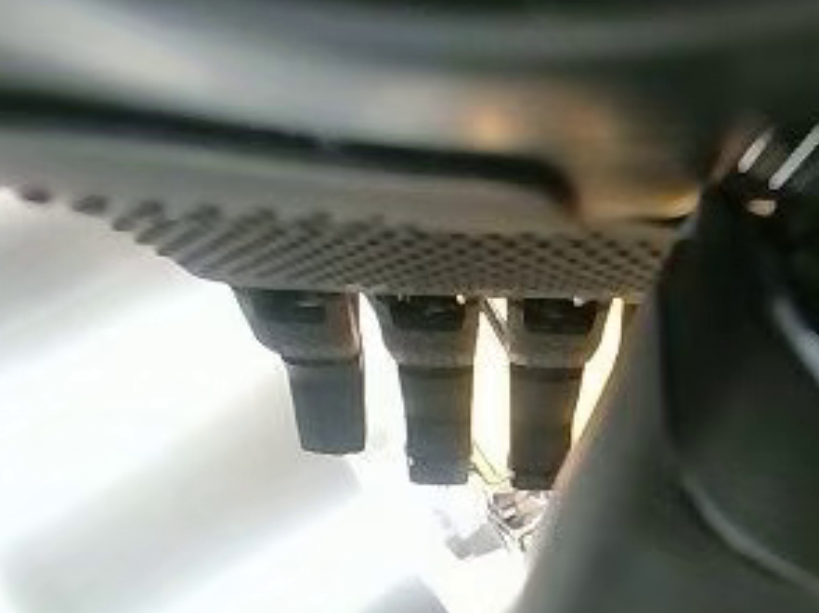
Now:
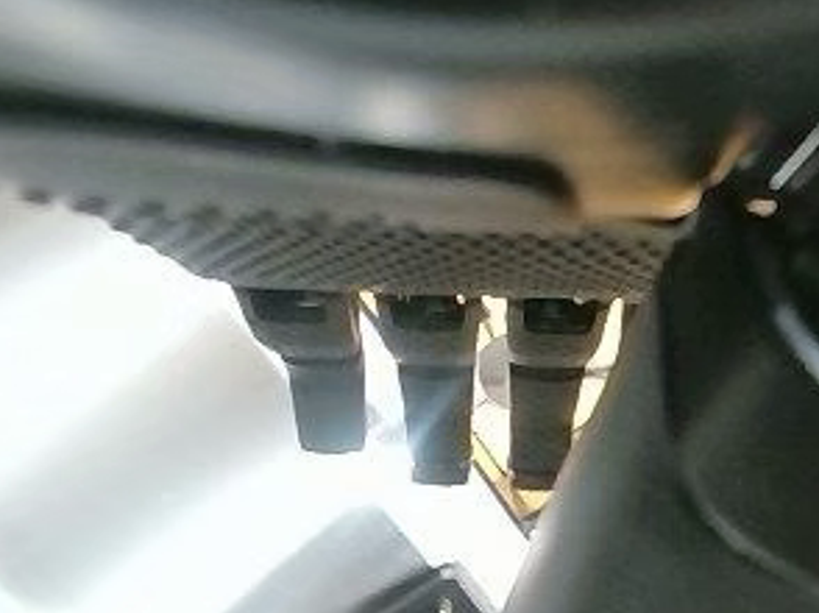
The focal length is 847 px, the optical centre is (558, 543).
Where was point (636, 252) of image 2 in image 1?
on the gripper
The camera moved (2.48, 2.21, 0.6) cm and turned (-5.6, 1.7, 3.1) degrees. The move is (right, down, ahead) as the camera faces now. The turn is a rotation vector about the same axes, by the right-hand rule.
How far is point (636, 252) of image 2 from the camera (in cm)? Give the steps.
Match in image 1: it moves with the camera, so can't triangulate
Estimated depth ≈ 7.9 cm
